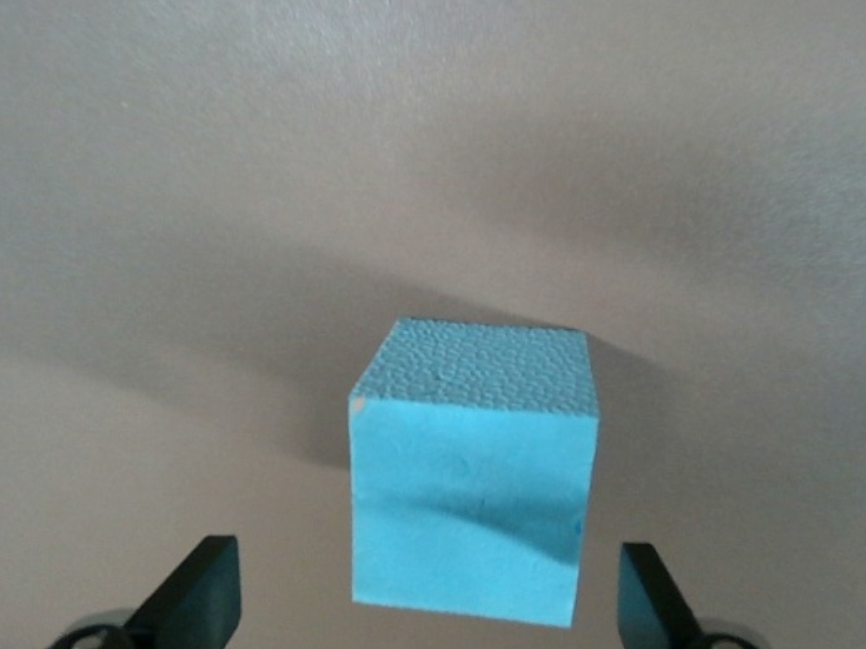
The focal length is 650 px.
left or right to line up w/ the light blue matte cube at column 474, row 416? Return JSON. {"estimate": "right"}
Is it an upward or downward move in the gripper's image to point at the light blue matte cube? Return JSON. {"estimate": "up"}
